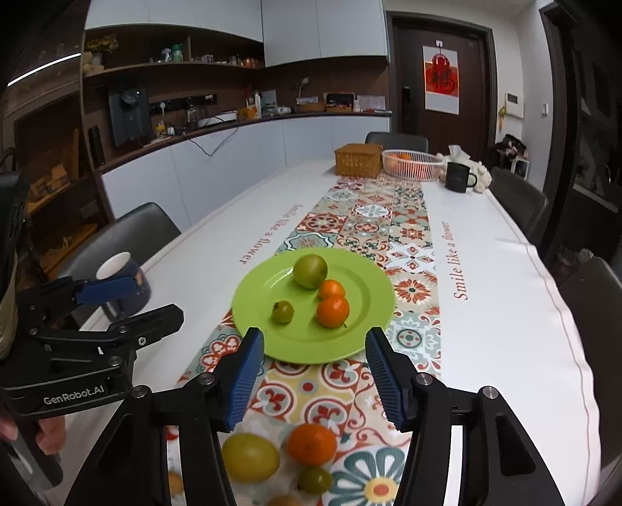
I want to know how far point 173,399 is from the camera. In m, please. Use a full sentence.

Seen from the camera, point 173,399 lies at a depth of 0.066 meters.

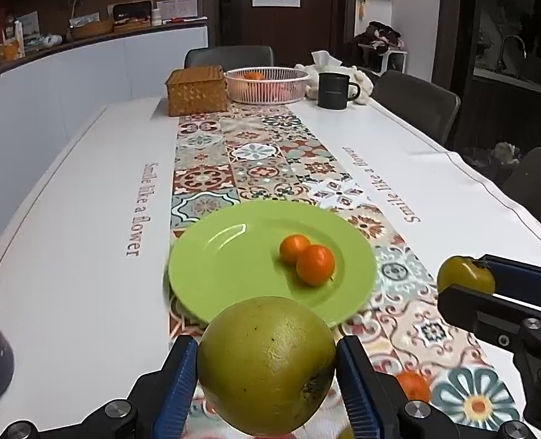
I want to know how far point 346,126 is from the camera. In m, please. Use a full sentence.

Seen from the camera, point 346,126 lies at a depth of 0.801 meters.

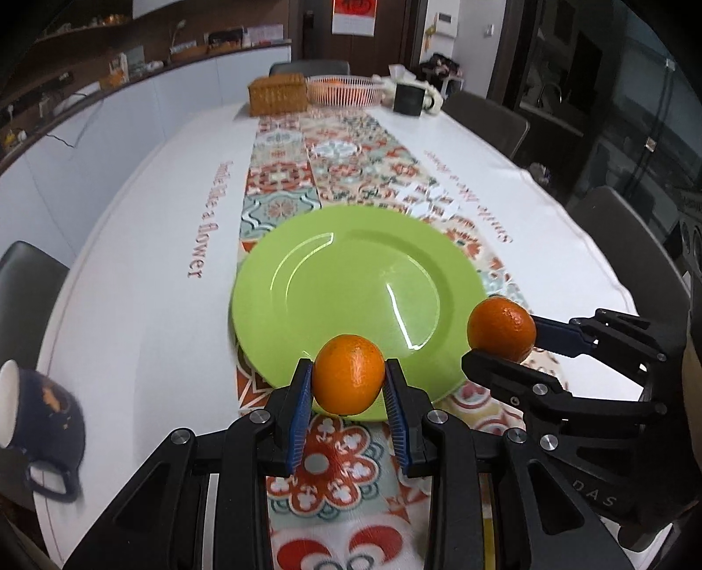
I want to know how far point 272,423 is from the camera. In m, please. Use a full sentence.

Seen from the camera, point 272,423 lies at a depth of 0.074 meters.

